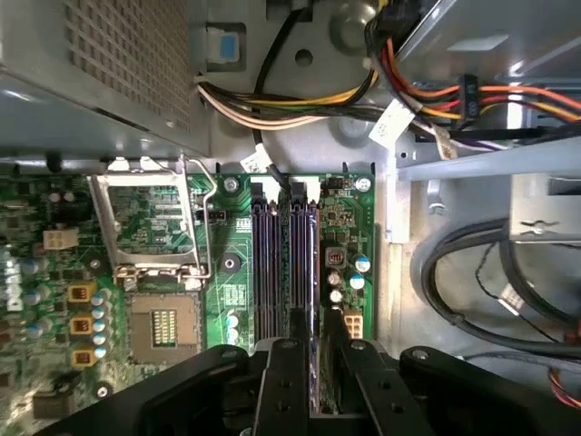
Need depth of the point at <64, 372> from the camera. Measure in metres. Roughly 0.203 metres from the viewpoint.
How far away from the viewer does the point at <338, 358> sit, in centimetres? About 12.2 centimetres from the camera.
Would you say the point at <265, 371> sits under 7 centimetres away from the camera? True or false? False.
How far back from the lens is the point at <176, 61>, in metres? It's roughly 0.144 metres from the lens.
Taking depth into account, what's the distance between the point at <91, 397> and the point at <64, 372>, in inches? Close to 0.8 inches.
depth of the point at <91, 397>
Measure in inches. It's 8.1 inches away.
